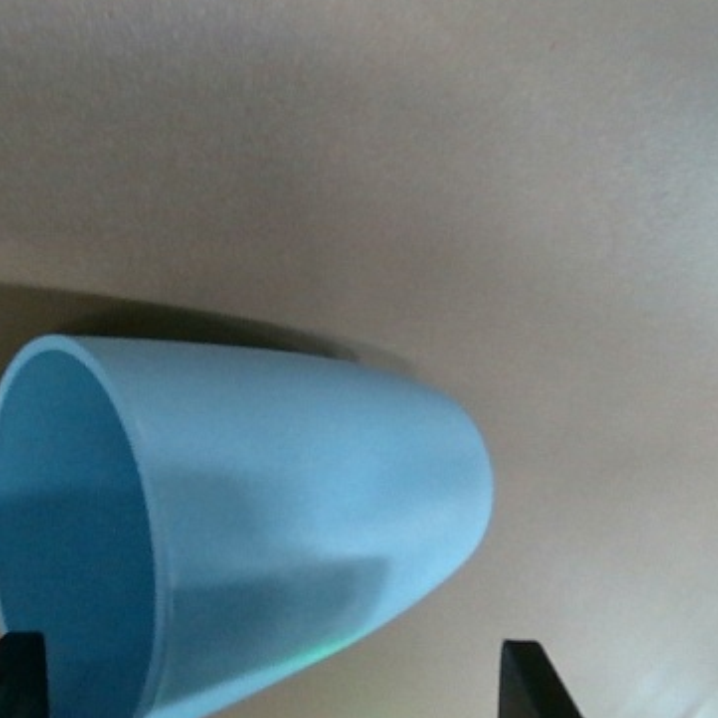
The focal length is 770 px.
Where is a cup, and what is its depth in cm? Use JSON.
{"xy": [277, 524], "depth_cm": 13.5}
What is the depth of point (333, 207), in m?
0.186
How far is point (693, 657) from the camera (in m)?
0.621
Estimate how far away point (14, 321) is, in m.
0.158
